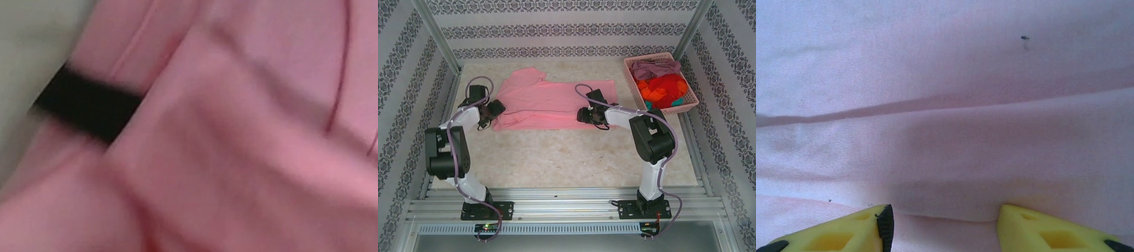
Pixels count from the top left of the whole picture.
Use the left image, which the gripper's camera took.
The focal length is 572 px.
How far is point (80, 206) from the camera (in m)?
0.14
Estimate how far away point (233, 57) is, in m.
0.16
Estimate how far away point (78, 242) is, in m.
0.14
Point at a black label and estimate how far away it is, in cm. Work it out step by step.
Position in the image: (84, 103)
Opposite edges: (46, 85), (128, 122)
Span in pixels = √((128 − 46)² + (122 − 85)²) = 90 px
Physical span ≈ 2.3 cm
Distance from the camera = focal length × physical span / span in pixels = 572 × 2.3 / 90 = 14.6 cm
